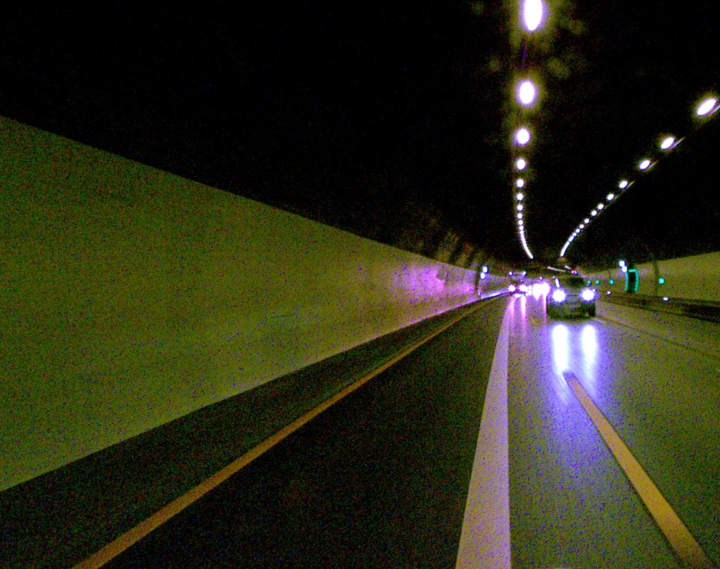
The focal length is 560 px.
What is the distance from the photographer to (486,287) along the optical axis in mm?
69326

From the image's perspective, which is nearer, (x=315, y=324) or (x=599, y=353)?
(x=599, y=353)

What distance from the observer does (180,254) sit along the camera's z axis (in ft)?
26.6

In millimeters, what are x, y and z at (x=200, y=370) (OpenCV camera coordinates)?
(-2006, 1179, 8436)

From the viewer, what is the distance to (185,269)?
27.1ft

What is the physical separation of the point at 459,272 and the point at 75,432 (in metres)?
37.5

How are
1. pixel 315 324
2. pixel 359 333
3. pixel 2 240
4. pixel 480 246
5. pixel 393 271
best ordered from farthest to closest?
1. pixel 480 246
2. pixel 393 271
3. pixel 359 333
4. pixel 315 324
5. pixel 2 240

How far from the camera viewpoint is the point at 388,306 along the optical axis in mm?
19997

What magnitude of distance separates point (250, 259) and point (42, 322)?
421cm

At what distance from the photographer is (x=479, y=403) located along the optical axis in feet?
25.4

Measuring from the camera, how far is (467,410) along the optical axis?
7.40 metres

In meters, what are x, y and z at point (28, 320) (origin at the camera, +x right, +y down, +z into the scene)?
(-2.82, 0.33, 5.96)

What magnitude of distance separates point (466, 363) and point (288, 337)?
11.9 ft

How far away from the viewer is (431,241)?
26.2 meters

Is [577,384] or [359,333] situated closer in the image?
[577,384]

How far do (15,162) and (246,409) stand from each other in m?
4.16

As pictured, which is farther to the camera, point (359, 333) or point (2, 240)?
point (359, 333)

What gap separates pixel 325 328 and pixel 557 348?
5.51 meters

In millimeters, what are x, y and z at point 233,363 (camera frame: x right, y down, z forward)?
(-1750, 1204, 9273)

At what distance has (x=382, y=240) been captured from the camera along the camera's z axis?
17945mm

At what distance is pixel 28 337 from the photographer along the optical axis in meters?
5.92

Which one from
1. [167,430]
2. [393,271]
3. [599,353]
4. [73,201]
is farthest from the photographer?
[393,271]

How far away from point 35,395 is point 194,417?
231cm
